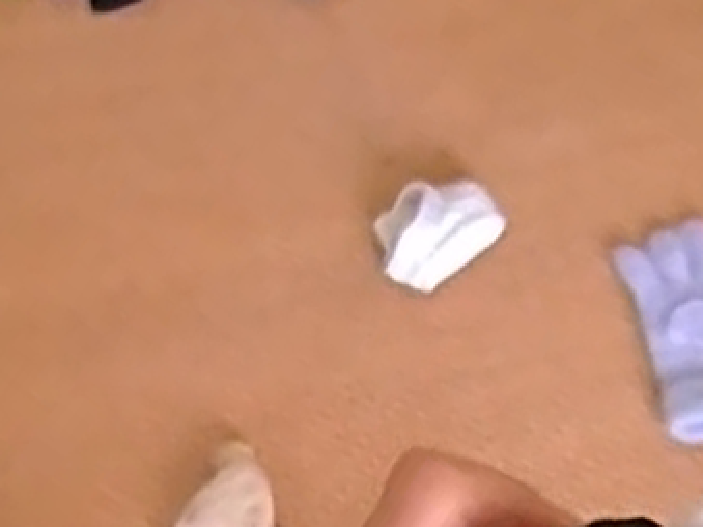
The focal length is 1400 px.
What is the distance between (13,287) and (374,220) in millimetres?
253

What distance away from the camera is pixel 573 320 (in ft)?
3.070

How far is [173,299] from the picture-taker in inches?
38.05

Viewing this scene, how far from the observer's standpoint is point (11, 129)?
1.001 meters

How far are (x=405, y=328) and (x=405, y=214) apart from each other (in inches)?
3.03

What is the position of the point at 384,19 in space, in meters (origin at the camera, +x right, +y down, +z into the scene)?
(0.024, -0.180, 1.024)

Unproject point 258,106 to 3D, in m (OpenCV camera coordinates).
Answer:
(-0.068, -0.114, 1.016)

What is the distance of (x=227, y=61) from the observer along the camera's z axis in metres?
1.028

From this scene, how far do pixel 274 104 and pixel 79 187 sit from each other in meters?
0.153

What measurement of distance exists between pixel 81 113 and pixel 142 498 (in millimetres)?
287

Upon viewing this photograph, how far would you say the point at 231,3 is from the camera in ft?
3.413

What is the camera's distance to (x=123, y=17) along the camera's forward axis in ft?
3.426

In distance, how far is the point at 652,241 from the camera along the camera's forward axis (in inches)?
36.60

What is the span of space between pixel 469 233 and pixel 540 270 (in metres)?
0.061

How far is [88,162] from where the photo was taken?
1001mm

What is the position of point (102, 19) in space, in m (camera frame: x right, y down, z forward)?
(-0.188, -0.184, 1.042)

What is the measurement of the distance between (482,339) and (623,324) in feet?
0.302

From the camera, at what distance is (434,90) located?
3.305 feet
